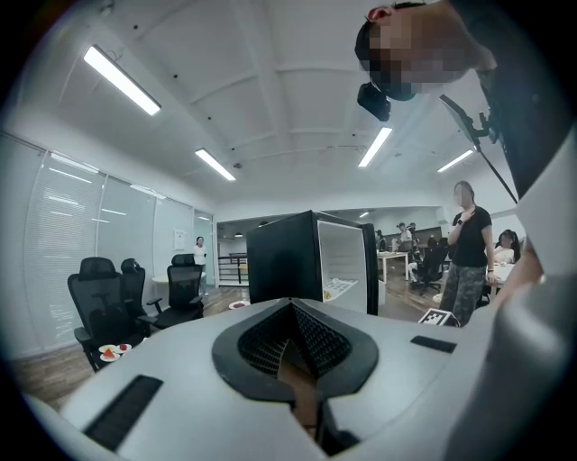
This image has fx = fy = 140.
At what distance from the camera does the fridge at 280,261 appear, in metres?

0.39

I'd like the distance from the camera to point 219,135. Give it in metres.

2.52

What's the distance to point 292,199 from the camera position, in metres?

3.81

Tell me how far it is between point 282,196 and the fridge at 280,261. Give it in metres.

3.64

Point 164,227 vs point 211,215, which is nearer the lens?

point 164,227

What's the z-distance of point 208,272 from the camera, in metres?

3.80

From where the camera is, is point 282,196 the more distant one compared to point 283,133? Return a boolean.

true

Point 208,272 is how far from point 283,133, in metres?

4.36

